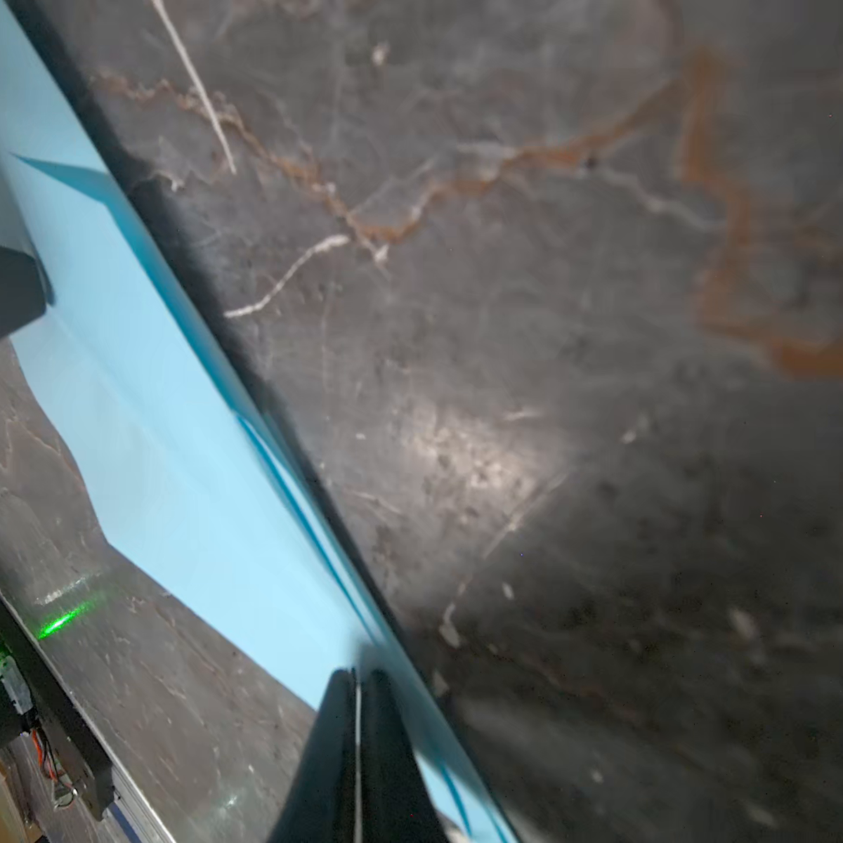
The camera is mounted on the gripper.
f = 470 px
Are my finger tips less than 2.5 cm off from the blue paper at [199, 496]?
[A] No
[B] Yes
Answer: A
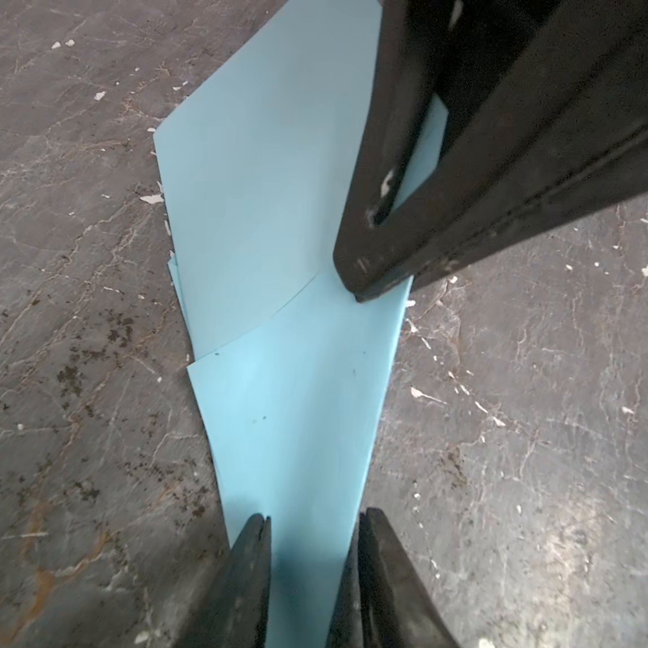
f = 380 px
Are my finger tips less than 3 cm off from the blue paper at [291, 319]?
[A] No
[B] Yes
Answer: A
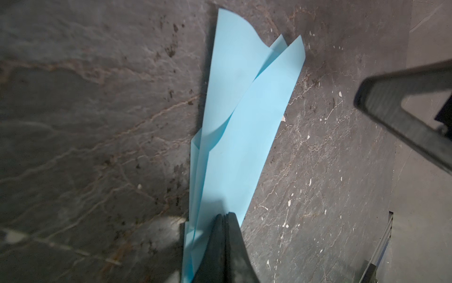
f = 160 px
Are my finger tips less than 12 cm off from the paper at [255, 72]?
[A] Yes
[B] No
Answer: A
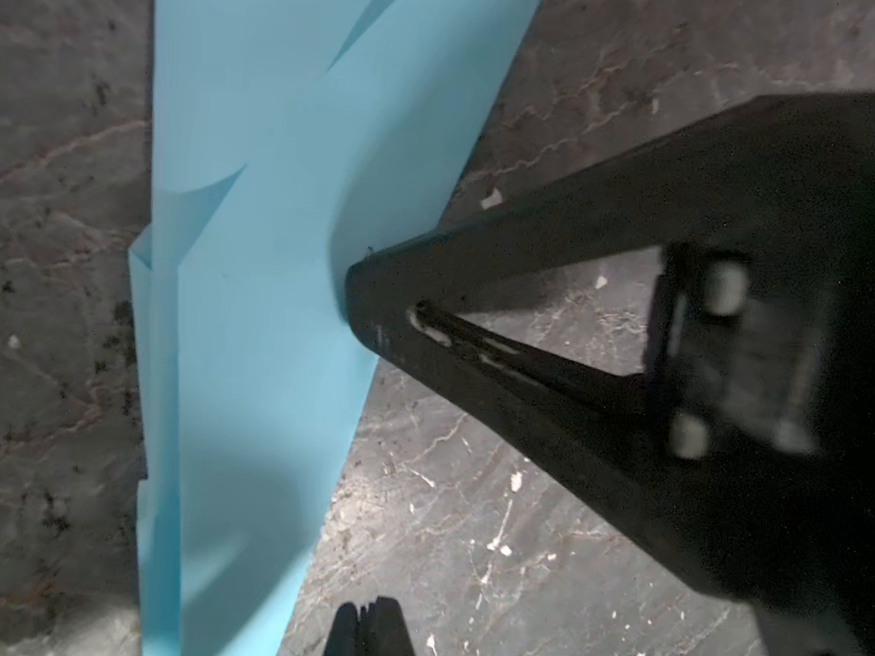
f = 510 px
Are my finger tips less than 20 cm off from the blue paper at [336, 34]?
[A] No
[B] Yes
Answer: B
